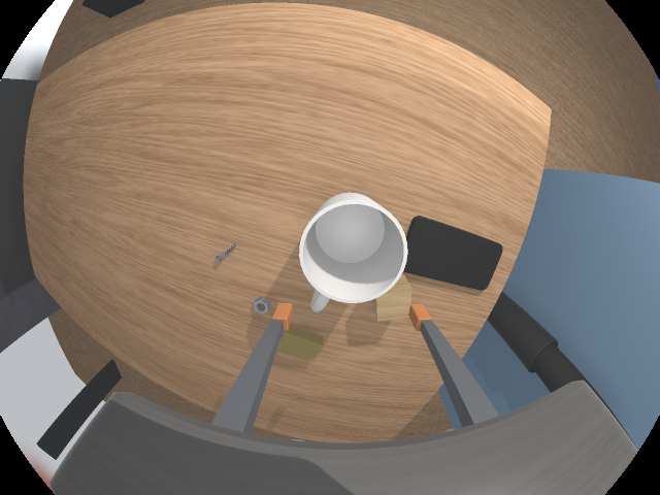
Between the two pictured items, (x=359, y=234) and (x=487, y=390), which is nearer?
(x=359, y=234)

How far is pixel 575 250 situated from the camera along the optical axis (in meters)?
0.296

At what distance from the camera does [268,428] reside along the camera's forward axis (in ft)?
1.305

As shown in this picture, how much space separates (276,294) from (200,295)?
0.122m

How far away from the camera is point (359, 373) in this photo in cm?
32.3

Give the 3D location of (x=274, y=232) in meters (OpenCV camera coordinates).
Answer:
(-0.064, -0.017, 0.262)

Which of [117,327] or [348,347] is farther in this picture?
[117,327]

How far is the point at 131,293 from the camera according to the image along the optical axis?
1.016ft

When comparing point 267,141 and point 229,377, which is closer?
point 267,141

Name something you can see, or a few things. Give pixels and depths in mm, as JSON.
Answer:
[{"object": "phone", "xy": [451, 254], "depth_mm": 250}, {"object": "mug", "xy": [352, 251], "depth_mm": 260}, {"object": "nut", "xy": [260, 307], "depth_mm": 290}, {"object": "bolt", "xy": [224, 254], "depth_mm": 266}, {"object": "block", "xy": [394, 301], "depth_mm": 238}]

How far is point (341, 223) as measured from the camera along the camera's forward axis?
0.251 meters

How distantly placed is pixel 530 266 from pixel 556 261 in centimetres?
8.8

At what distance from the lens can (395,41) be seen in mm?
186

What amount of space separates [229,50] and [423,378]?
56.6 cm

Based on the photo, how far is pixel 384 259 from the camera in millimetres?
221

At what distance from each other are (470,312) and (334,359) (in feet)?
0.698

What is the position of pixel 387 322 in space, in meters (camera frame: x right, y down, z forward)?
(0.077, 0.100, 0.291)

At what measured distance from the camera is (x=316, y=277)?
0.190 metres
